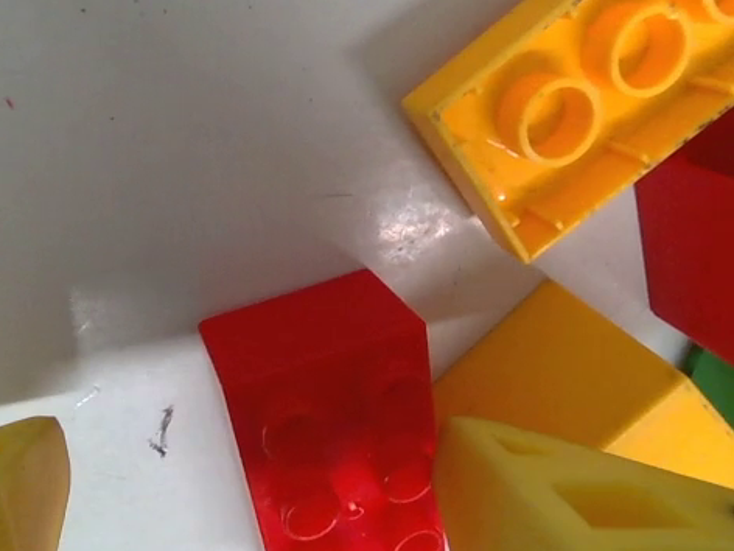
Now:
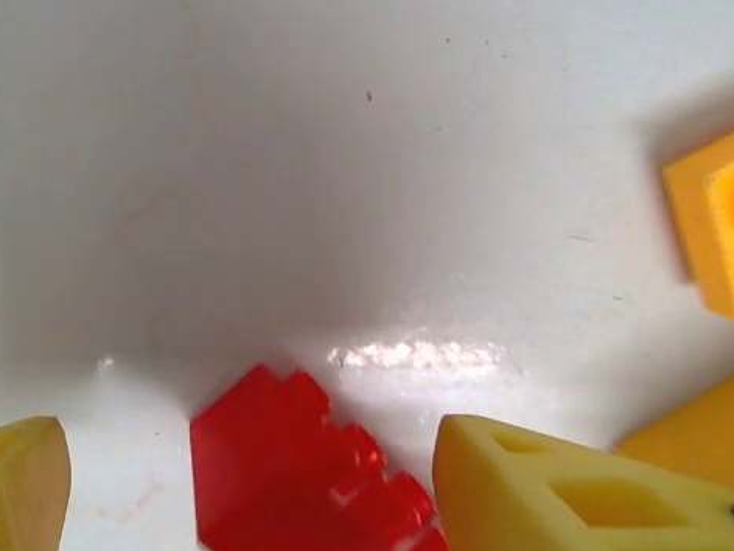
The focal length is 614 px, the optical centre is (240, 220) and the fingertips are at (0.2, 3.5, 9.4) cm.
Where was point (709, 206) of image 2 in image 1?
[447, 143]
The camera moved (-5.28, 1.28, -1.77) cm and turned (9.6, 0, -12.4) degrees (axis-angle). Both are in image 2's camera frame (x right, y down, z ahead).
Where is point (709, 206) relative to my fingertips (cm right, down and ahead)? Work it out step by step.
Same point in image 1: (447, 143)
Lens distortion: small
Without the rotation = (447, 143) rotated by (-9.6, 0, 12.4) degrees = (447, 292)
Shift in x = 447 - 709 = -262 px
Pixels from centre = 447 - 240 = 207 px
Depth = (focal length * move right - pixels from centre * move ahead) / shift = (614 * (-5.28) - 207 * (-1.77)) / (-262) = (-3241.92 - (-366.39)) / (-262) = -2875.53 / (-262) = 11.0 cm
Right of the camera = (x - centre x) * depth / focal length = (709 - 240) * 11.0 / 614 = 8.4 cm
Down from the camera = (y - centre y) * depth / focal length = (206 - 220) * 11.0 / 614 = -0.3 cm
Offset = (right, down, depth) - fingertips = (8.4, -0.3, 11.0) - (0.2, 3.5, 9.4) = (8.2, -3.8, 1.6) cm
Is that point where the fingertips would close? no
